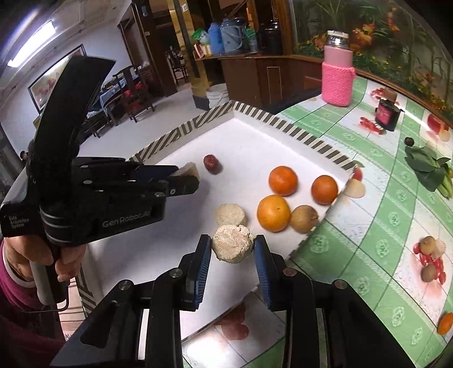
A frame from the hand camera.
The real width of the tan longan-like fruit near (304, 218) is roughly 2.7 cm.
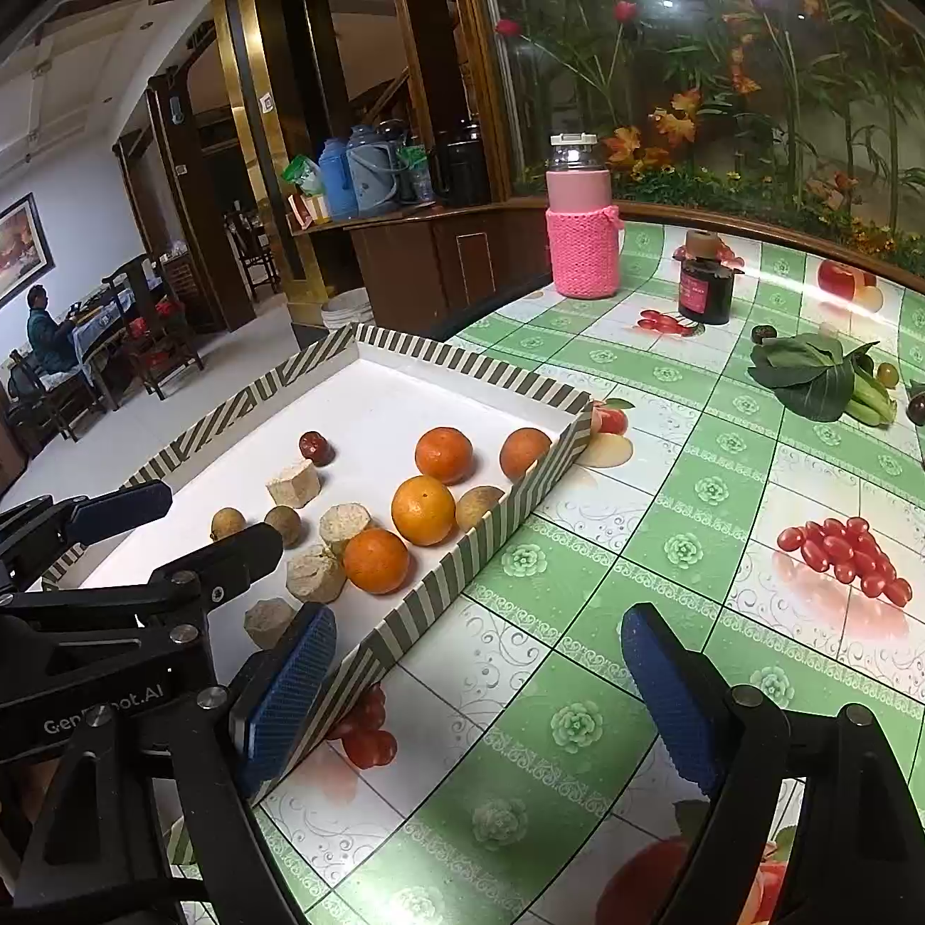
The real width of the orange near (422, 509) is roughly 3.2 cm.
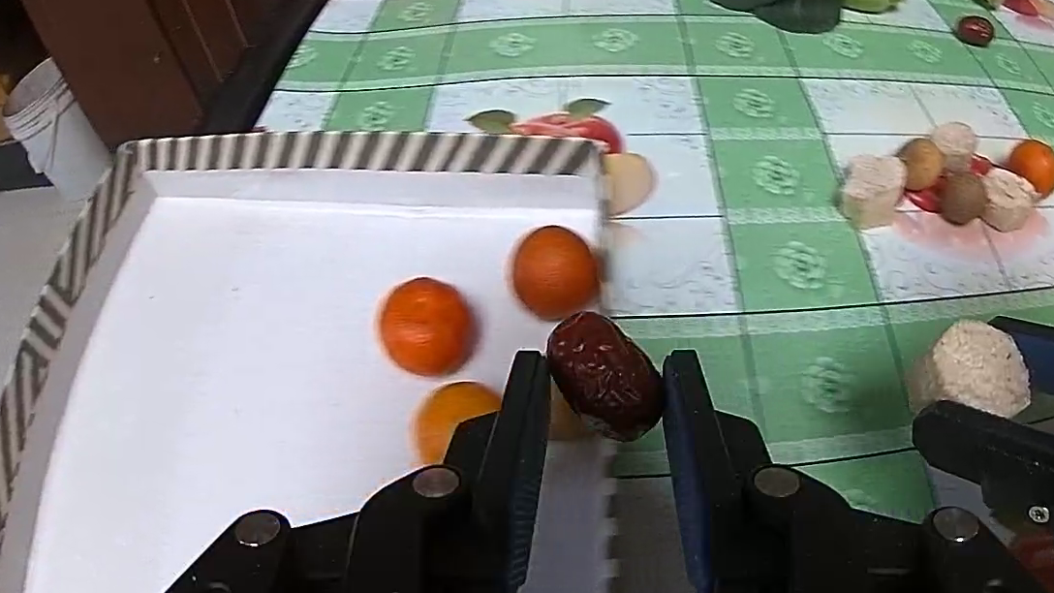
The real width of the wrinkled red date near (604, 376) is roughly 1.9 cm.
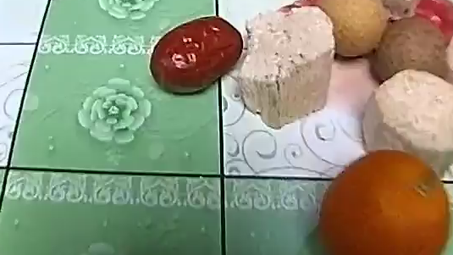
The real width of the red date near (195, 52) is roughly 1.9 cm.
